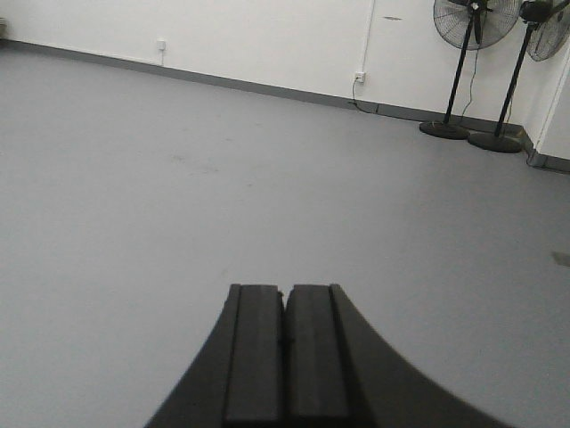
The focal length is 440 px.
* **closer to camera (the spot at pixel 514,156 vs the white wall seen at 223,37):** the spot at pixel 514,156
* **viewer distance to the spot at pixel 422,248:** 1.92 metres
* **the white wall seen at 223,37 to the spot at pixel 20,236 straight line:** 3.07 metres
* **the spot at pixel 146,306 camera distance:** 1.43 metres
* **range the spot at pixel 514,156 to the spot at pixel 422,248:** 1.77 metres
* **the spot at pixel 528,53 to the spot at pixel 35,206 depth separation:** 1.50 metres
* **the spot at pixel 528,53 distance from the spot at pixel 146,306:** 3.42 metres
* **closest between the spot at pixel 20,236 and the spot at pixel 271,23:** the spot at pixel 20,236
